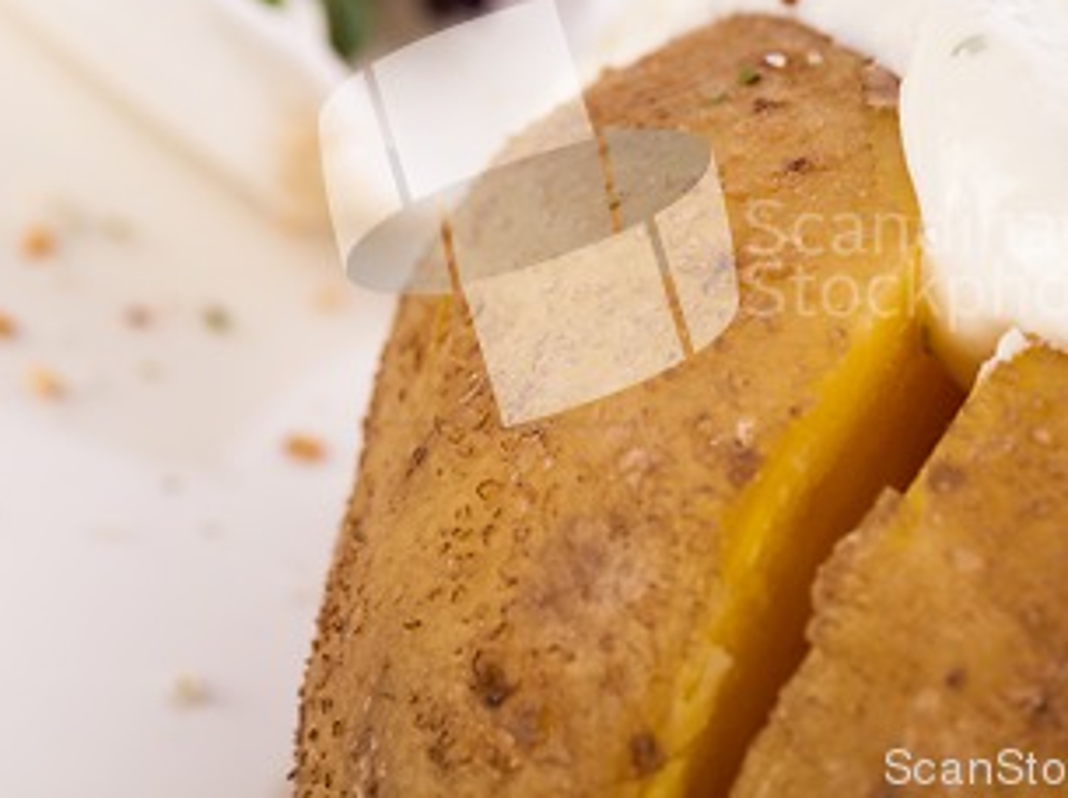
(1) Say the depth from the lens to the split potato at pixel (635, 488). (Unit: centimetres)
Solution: 17.7 cm
